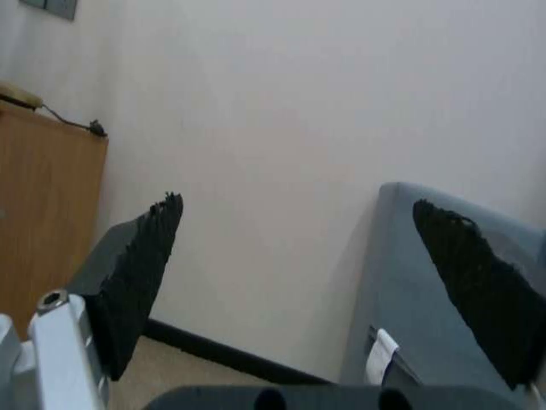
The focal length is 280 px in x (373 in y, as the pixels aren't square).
how far is it point (101,172) to point (317,39)
Measure in mm. Tell me briefly. Around 753 mm.
please estimate depth for point (375,134)
Measure in mm. Tell me briefly. It's 940 mm away.
Looking at this photo, what's the depth of point (101,172) (mm)? Tell me briefly. Approximately 817 mm.
Tell me how far it is between point (118,80) and point (447,150). Measure in mm. Tell me briefly. That's roughly 1116 mm.
need distance point (441,359) to point (375,134)
Measure in mm. Tell me briefly. That's roughly 539 mm.
